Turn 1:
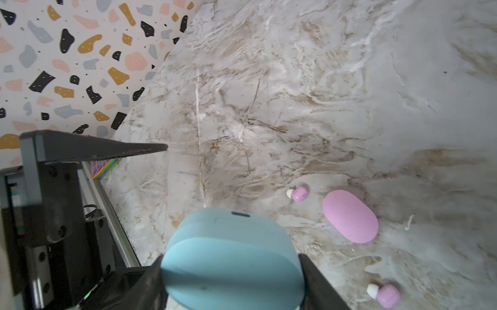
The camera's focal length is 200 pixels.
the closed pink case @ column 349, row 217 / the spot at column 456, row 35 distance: 26 cm
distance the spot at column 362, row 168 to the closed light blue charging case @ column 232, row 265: 24 cm
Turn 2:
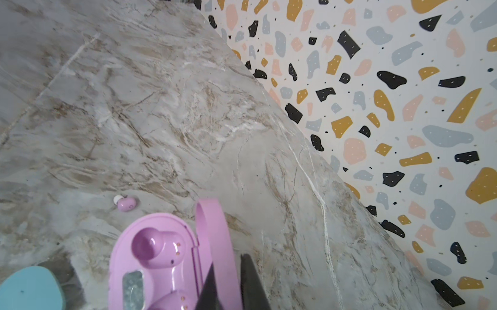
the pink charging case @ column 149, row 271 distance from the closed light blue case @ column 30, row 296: 18 cm
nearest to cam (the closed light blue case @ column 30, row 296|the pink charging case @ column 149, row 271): The pink charging case
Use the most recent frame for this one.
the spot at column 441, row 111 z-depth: 39 cm
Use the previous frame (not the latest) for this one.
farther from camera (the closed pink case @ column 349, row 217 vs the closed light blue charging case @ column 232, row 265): The closed pink case
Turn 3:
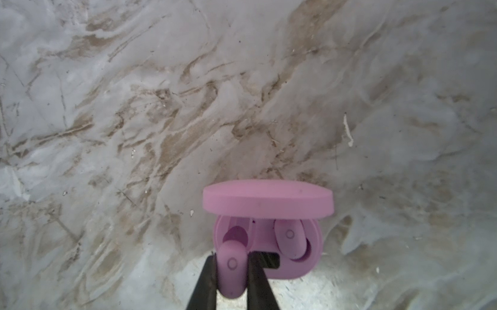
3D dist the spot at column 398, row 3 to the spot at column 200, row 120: 14 cm
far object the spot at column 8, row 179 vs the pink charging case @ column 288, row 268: The spot at column 8, row 179
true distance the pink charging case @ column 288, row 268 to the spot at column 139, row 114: 13 cm
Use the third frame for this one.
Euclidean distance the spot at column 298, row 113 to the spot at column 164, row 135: 9 cm
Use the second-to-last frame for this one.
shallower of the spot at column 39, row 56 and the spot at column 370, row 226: The spot at column 39, row 56
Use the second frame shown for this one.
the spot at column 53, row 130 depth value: 26 cm
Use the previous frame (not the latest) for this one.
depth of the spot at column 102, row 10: 43 cm
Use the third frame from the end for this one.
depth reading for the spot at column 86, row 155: 13 cm
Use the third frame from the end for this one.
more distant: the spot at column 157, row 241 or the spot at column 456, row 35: The spot at column 157, row 241
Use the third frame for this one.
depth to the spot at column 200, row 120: 14 cm
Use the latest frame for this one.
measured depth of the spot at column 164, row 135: 14 cm
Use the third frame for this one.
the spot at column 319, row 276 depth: 13 cm
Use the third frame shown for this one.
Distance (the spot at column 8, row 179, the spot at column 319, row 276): 24 cm
